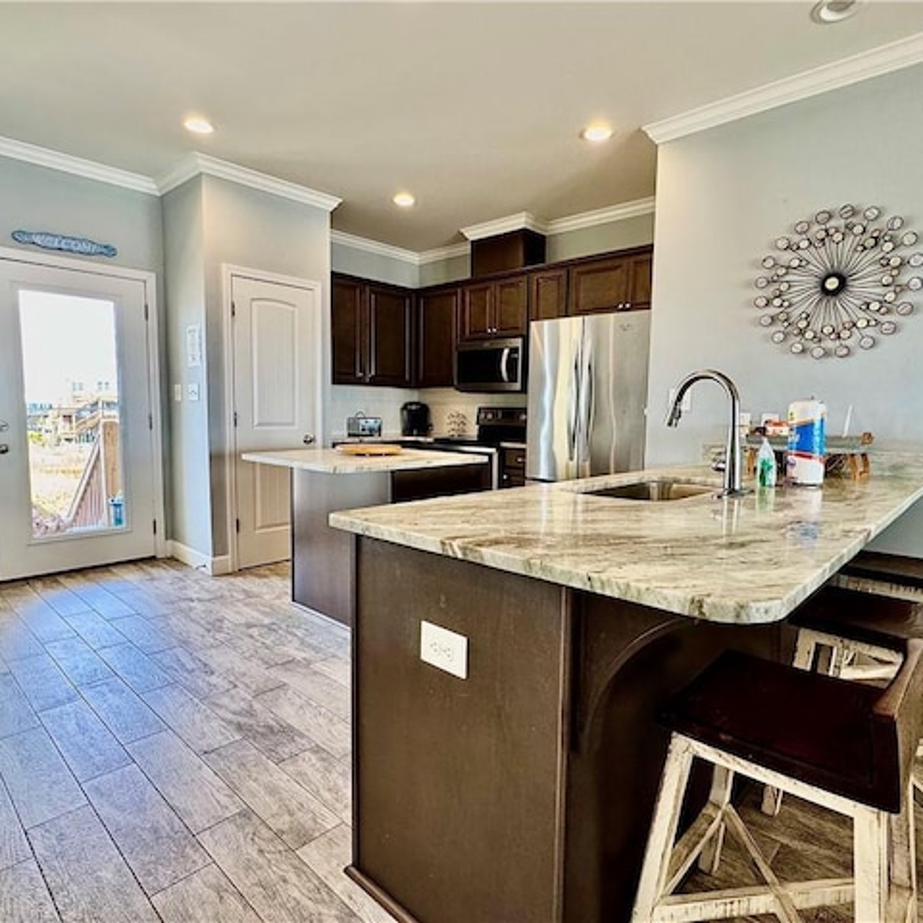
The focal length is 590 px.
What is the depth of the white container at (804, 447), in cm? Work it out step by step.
Opposite edges: (807, 399), (806, 486)
Real span ≈ 29.2 cm
Apparent span = √((807 − 806)² + (486 − 399)²) = 87 px
Depth = focal length × real span ÷ apparent span = 590 × 29.2 ÷ 87 = 198.0 cm
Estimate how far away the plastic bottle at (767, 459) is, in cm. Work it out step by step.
Opposite edges: (765, 436), (764, 488)
Real span ≈ 16.7 cm
Apparent span = √((765 − 764)² + (488 − 436)²) = 52 px
Depth = focal length × real span ÷ apparent span = 590 × 16.7 ÷ 52 = 189.5 cm
